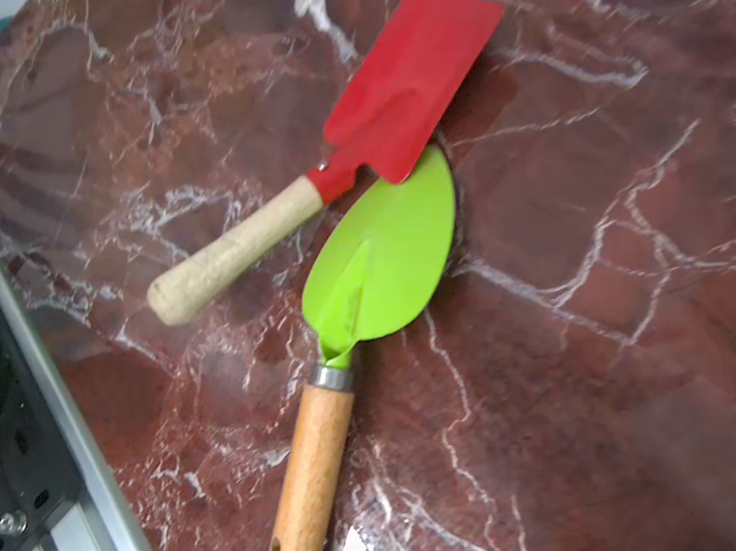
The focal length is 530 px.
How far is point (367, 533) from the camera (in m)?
0.23
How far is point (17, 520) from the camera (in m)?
0.28
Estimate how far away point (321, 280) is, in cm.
24.3
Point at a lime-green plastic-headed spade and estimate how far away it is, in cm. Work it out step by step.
Pixel: (378, 267)
Edges: (276, 518), (426, 149)
Span in the image = sqrt((426 - 276)^2 + (518 - 149)^2) = 398 px
Real span: about 17.2 cm
Depth = focal length * real span / span in the image = 530 * 17.2 / 398 = 22.9 cm
